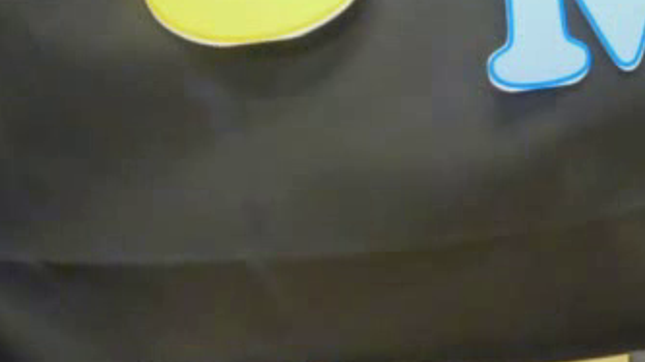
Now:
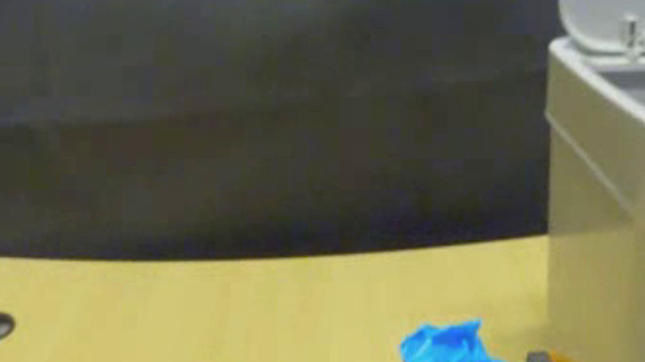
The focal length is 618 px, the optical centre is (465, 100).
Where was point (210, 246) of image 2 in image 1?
out of view
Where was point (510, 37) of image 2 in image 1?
out of view
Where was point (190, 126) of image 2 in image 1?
[403, 259]
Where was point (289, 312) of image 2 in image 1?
out of view
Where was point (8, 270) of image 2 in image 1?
out of view
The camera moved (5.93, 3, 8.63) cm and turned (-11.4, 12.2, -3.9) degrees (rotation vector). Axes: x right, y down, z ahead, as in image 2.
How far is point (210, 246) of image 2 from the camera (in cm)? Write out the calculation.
Same point in image 1: out of view, so can't triangulate
Estimated depth ≈ 65.0 cm
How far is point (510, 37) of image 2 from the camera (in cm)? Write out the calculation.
Same point in image 1: out of view, so can't triangulate
Estimated depth ≈ 67.9 cm
